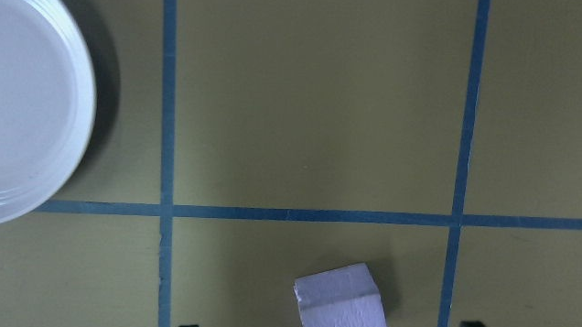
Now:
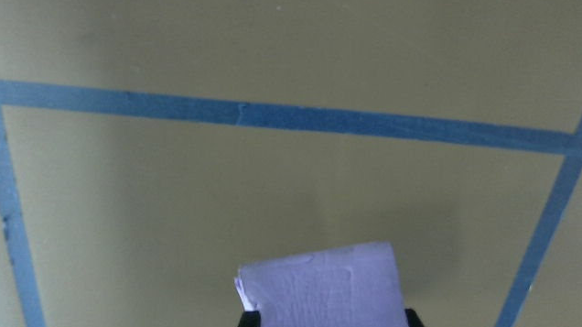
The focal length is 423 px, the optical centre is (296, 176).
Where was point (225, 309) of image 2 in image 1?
out of view
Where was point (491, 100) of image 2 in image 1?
[407, 201]
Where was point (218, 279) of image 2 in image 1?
[274, 310]
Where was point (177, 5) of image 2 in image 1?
[260, 168]
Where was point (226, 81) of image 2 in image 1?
[281, 200]
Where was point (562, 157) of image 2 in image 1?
[448, 228]
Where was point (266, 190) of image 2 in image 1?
[301, 254]
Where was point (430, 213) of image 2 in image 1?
[387, 262]
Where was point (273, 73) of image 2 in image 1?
[303, 195]
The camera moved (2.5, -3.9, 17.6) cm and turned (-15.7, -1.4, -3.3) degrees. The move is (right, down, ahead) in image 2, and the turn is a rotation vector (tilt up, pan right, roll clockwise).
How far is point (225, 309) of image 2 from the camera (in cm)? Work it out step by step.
Same point in image 1: out of view, so can't triangulate
Estimated depth ≈ 21.5 cm
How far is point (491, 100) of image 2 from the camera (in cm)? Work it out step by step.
Same point in image 1: (407, 201)
Lens distortion: small
With the camera's turn undone = (407, 201) rotated by (15.7, 1.4, 3.3) degrees = (422, 90)
Shift in x = 422 − 491 = -69 px
Pixels from centre = 422 − 296 = 126 px
Depth = (focal length × move right − pixels from centre × move ahead) ÷ shift = (423 × 2.5 − 126 × 17.6) ÷ (-69) = (1057.5 − 2217.6) ÷ (-69) = -1160.1 ÷ (-69) = 16.8 cm
